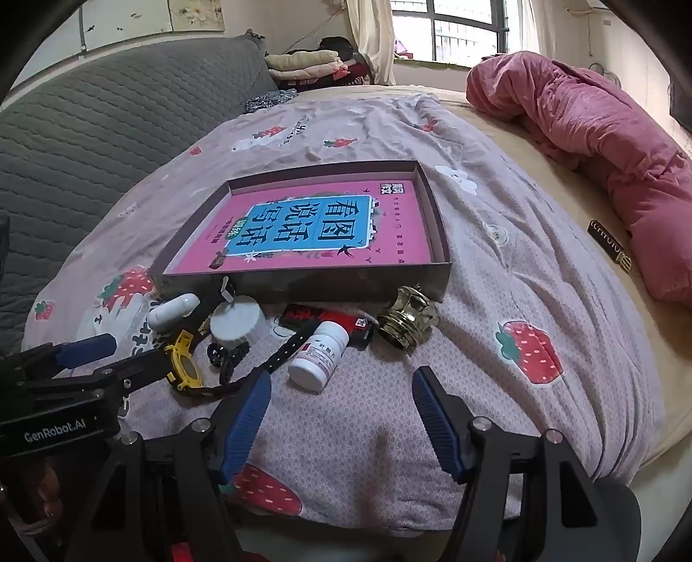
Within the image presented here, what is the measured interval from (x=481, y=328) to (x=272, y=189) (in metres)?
0.356

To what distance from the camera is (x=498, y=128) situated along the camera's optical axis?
59.5 centimetres

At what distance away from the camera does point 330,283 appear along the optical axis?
211 mm

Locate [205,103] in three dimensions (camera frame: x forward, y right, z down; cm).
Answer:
(81.3, -61.5, -89.3)

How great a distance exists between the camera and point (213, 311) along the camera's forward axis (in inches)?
9.05

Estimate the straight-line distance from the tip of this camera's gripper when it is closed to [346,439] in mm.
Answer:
58

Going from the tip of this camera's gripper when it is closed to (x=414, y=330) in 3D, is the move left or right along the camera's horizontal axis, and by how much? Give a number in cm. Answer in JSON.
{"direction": "right", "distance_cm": 4.8}

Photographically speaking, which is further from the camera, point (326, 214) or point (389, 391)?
point (326, 214)

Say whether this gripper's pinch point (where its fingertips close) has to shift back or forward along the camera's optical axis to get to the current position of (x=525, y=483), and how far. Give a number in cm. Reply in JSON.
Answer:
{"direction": "back", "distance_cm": 7.1}

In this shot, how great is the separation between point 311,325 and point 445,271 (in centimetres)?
11.3

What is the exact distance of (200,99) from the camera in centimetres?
77.6

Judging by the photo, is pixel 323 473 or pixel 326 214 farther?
pixel 326 214

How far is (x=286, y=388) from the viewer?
0.181m

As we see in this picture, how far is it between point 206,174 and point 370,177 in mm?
383

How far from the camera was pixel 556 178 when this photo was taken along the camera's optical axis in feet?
1.278

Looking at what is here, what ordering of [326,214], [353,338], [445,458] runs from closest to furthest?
[445,458], [353,338], [326,214]

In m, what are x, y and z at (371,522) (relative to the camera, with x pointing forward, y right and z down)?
(0.135, 0.019, 0.151)

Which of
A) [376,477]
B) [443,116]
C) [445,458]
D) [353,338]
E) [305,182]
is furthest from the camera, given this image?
[443,116]

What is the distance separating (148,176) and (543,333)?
101.0 centimetres

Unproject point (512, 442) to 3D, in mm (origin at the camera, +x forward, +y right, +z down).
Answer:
(66, 56, 46)

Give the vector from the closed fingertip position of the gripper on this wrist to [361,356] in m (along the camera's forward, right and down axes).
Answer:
(0.065, 0.012, 0.003)

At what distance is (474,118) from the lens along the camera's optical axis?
2.166ft

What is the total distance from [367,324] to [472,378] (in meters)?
0.090

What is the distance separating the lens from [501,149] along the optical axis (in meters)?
0.473

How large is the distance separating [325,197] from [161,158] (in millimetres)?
791

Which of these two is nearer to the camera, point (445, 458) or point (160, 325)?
point (445, 458)

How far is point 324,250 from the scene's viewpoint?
0.261 m
